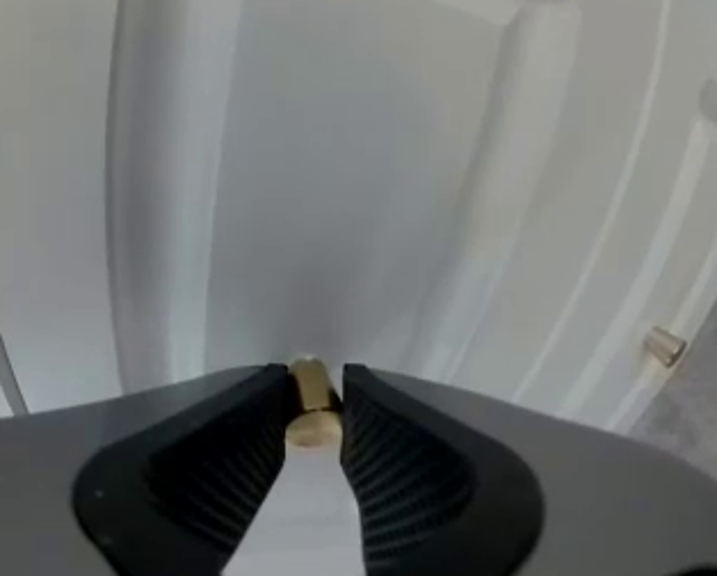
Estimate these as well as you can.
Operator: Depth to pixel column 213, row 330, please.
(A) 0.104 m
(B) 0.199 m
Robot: A
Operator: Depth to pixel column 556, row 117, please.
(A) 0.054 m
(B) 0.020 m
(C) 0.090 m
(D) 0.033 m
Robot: C
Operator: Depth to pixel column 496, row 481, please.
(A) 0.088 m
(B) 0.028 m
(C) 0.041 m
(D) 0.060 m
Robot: D
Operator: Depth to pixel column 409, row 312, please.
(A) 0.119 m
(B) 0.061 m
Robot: A
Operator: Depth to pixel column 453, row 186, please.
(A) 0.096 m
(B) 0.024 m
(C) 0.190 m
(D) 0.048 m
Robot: A
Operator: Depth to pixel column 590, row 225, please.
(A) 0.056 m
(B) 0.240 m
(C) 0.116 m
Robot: C
